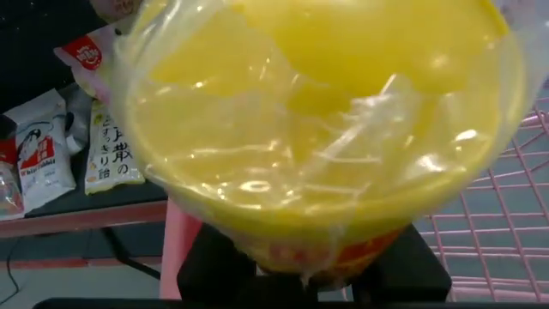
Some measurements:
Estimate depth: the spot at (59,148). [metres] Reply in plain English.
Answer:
About 0.521m.
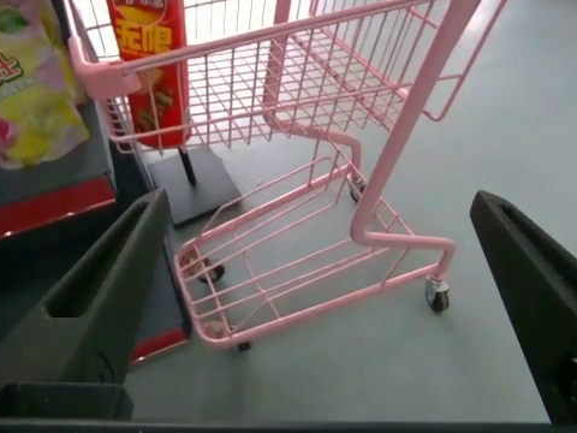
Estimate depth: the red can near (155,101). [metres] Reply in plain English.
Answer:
About 0.400m.
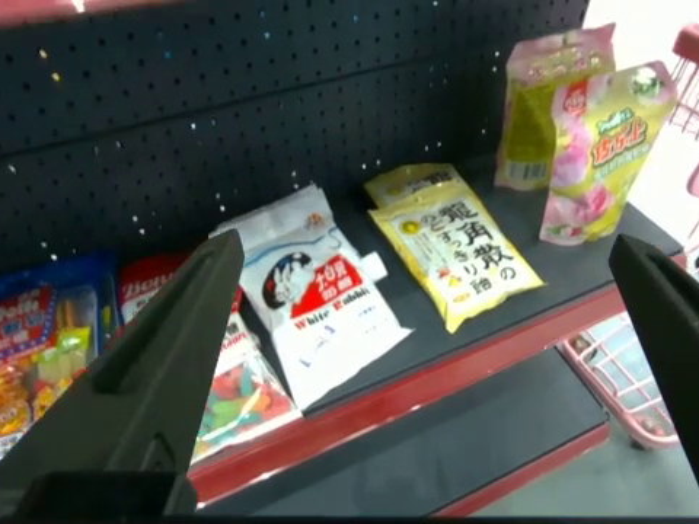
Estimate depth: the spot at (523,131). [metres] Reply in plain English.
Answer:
About 0.593m.
